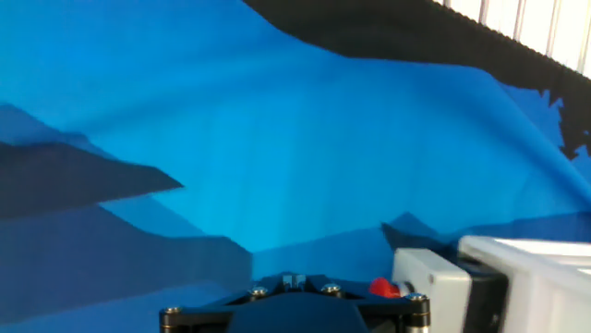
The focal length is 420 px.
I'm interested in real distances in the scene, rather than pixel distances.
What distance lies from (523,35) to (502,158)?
0.122m

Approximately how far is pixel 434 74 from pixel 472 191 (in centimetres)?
12.1

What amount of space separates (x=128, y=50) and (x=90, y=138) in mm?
77

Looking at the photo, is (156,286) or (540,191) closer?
(156,286)

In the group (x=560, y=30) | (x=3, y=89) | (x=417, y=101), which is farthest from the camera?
(x=560, y=30)

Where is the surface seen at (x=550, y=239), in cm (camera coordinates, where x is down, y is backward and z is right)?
(7.0, -43.7, 26.3)

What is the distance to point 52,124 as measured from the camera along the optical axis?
33.1 centimetres

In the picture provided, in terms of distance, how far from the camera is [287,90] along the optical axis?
368 millimetres

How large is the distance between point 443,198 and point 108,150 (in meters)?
0.307

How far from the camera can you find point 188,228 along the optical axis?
0.360 m

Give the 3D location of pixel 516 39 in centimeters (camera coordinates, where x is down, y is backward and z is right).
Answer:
(-13.0, -41.0, 21.3)

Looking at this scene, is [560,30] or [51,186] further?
[560,30]

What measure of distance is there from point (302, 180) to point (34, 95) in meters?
0.226

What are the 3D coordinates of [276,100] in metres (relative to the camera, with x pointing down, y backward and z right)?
(-0.063, -0.367, -0.020)

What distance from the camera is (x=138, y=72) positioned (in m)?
0.341

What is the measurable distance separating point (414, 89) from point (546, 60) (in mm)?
147

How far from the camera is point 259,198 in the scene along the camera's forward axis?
0.370 m

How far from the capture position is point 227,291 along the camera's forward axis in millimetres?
371

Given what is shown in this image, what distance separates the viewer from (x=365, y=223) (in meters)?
0.393

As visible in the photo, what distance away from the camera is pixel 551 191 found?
0.432 m

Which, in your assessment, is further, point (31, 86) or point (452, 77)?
point (452, 77)

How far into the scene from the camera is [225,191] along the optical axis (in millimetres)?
364

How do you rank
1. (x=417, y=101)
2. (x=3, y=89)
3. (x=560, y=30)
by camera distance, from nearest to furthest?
(x=3, y=89), (x=417, y=101), (x=560, y=30)
